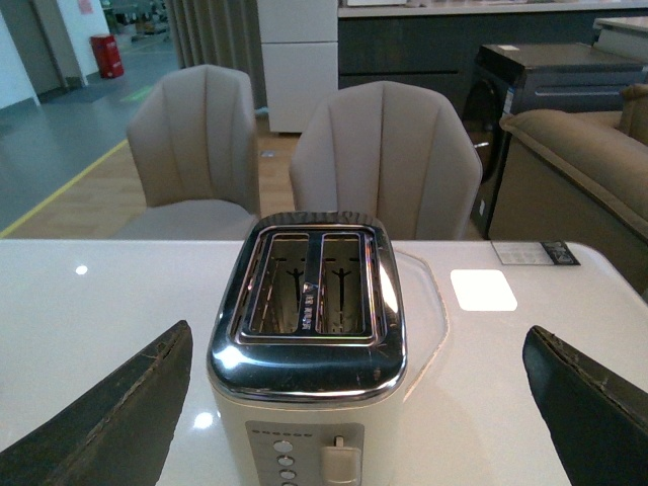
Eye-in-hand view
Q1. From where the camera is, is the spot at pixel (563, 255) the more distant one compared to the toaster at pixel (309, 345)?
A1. Yes.

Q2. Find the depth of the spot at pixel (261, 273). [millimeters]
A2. Close to 373 millimeters.

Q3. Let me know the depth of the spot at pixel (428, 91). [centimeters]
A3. Estimated at 107.2 centimeters.

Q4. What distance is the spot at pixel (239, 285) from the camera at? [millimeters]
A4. About 360 millimeters.

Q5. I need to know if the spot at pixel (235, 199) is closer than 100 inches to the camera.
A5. Yes.

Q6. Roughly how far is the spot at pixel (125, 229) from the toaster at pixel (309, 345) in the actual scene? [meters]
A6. My estimate is 1.249 meters.

